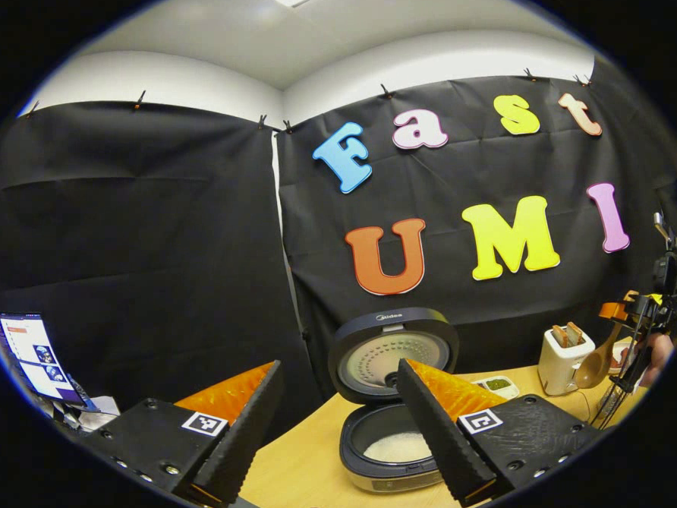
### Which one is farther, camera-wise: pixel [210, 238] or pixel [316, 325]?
Pixel [316, 325].

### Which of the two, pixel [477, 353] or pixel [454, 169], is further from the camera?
Pixel [454, 169].

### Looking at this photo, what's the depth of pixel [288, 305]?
40.2 in.

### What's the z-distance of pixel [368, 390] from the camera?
14.4 in.

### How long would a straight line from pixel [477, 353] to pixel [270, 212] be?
41.6 in.

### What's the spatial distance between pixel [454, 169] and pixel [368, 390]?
33.5 in.

